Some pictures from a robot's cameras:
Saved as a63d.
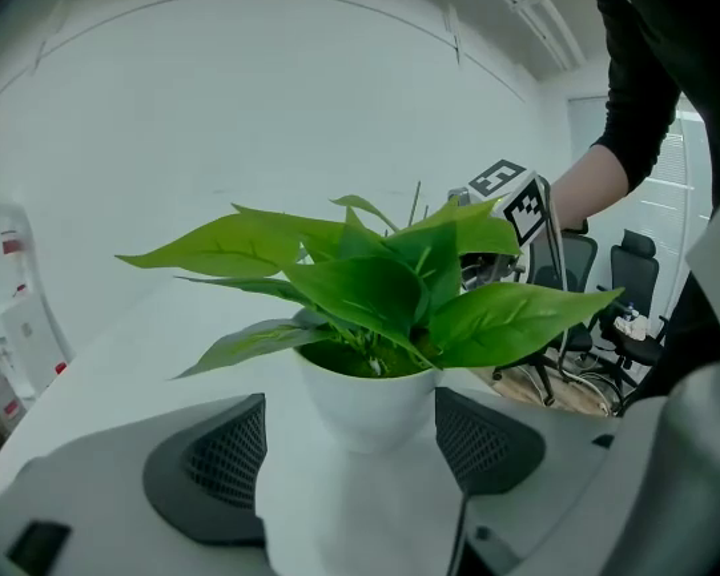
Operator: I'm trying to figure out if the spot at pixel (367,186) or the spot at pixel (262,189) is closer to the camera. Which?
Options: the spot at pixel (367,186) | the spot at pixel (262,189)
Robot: the spot at pixel (262,189)
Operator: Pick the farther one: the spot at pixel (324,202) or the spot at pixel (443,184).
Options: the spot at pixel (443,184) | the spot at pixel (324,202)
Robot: the spot at pixel (443,184)
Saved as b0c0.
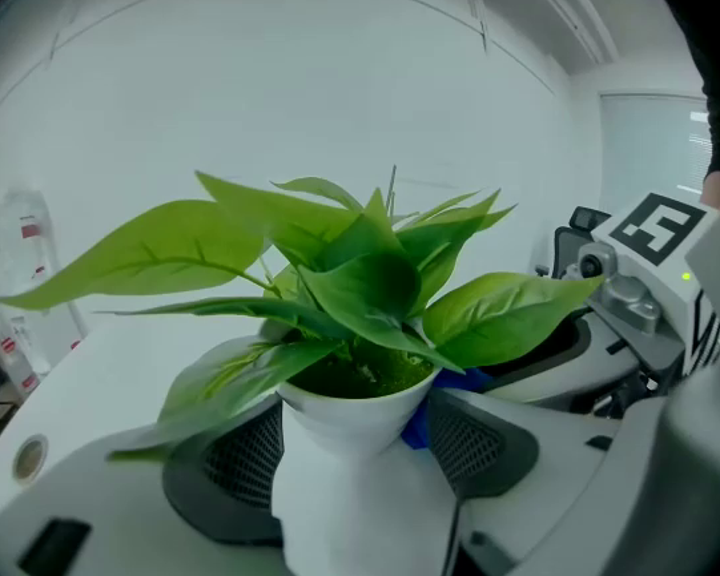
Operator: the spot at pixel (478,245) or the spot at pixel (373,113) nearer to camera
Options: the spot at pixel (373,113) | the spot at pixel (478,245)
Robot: the spot at pixel (373,113)
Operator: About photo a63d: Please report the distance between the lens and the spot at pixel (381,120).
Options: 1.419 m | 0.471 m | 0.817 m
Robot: 0.817 m
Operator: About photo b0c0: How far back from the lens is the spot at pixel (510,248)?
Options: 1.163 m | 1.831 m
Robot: 1.163 m
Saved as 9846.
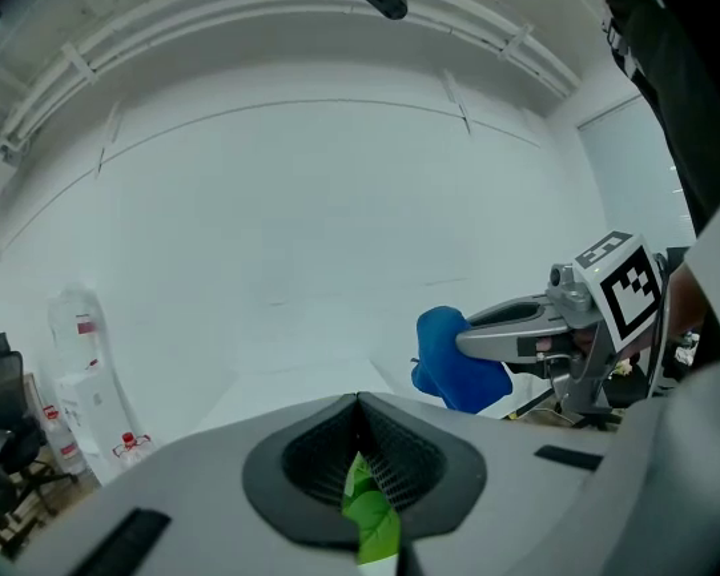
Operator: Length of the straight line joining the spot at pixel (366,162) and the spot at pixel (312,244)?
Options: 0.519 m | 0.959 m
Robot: 0.519 m
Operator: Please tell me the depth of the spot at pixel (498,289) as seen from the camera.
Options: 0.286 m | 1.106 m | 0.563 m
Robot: 1.106 m
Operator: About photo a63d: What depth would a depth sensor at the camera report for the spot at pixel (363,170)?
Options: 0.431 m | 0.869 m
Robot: 0.869 m
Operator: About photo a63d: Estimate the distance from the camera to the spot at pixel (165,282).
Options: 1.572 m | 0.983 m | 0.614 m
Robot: 0.614 m
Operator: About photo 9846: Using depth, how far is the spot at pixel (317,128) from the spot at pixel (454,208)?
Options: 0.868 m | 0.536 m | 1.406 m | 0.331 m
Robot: 0.868 m
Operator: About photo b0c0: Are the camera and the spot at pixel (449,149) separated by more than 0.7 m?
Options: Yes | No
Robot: Yes
